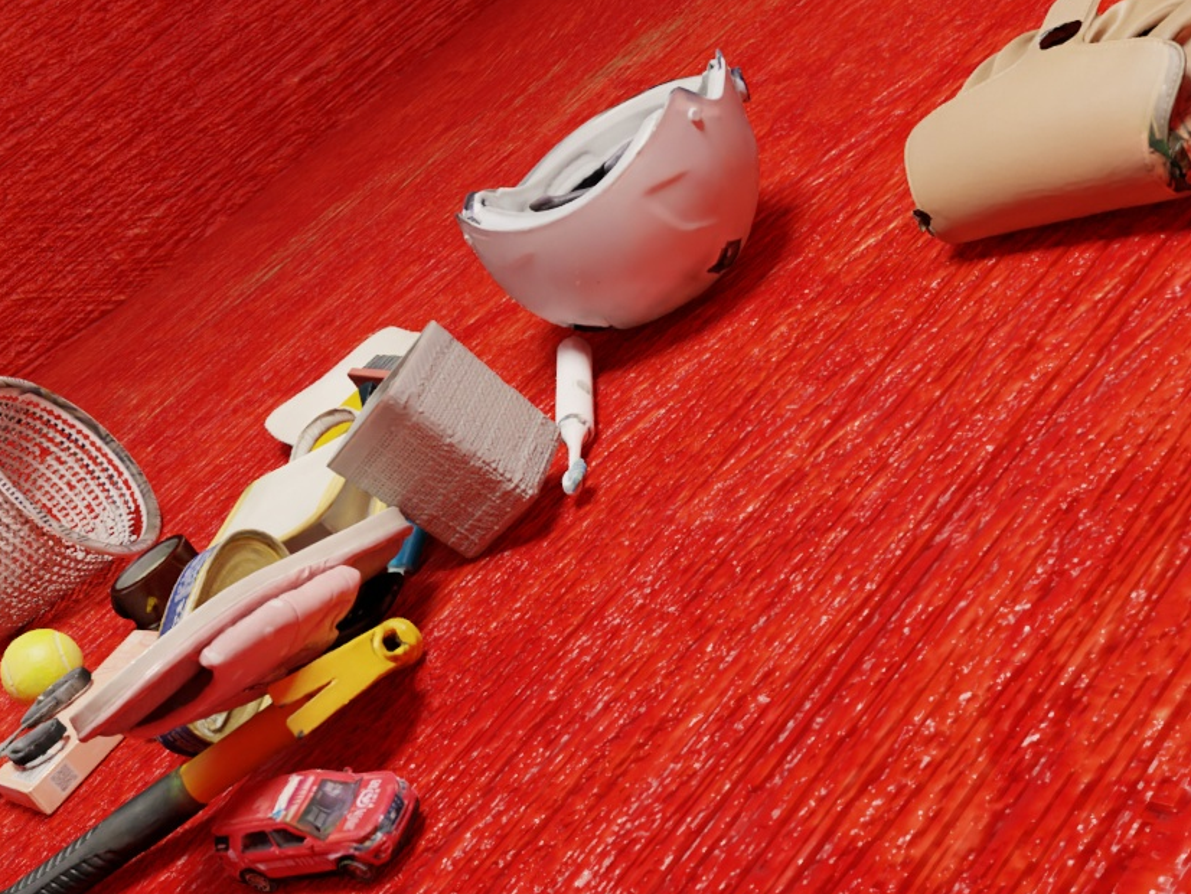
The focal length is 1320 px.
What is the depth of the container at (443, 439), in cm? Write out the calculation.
Endpoints: (377, 390), (533, 503)
Physical size ≈ 12.3 cm
Size in the image = √((533 − 377)² + (503 − 390)²) = 193 px
Distance from the camera = focal length × physical size ÷ size in the image = 1320 × 12.3 ÷ 193 = 84.1 cm
